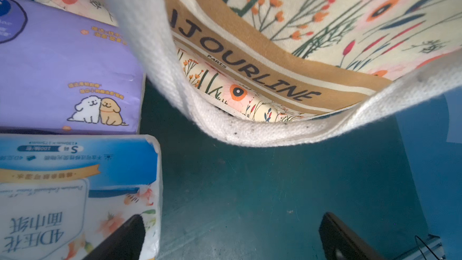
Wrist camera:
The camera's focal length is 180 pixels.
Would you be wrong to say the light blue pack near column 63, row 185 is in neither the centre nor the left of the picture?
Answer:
yes
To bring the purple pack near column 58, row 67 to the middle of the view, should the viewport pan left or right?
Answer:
left
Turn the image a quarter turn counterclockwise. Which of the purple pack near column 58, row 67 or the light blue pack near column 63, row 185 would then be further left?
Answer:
the purple pack
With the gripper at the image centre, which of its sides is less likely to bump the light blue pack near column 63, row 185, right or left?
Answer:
right
